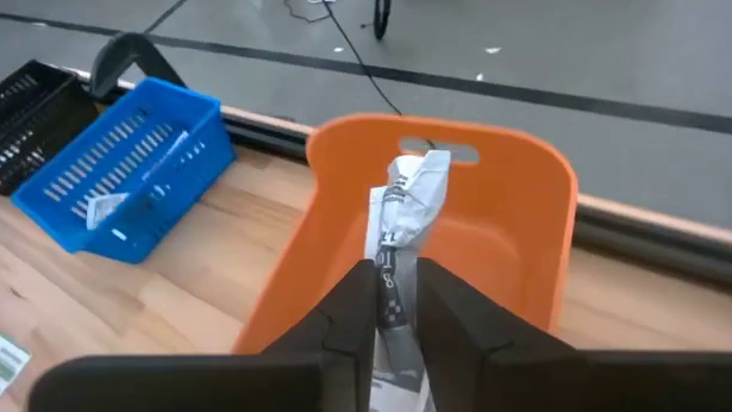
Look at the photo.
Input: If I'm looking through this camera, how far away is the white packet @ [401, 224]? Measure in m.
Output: 0.101 meters
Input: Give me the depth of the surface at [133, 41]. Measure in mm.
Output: 454 millimeters
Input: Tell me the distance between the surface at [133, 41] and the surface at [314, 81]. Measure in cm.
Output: 138.2 centimeters
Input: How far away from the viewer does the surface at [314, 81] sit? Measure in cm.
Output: 178.3 centimeters
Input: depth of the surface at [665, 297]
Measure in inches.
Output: 8.2 inches
